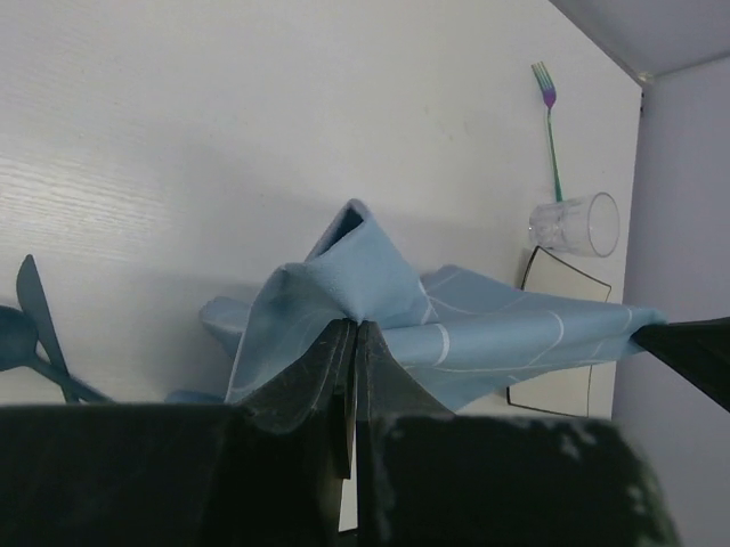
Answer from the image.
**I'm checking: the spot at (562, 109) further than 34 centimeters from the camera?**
Yes.

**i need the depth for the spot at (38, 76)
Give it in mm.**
290 millimeters.

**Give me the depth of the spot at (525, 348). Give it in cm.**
21.1 centimeters.

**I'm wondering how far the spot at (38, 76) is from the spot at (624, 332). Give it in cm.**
42.6 centimeters.

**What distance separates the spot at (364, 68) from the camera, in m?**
0.445 meters.

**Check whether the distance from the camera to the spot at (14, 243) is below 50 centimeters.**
Yes.

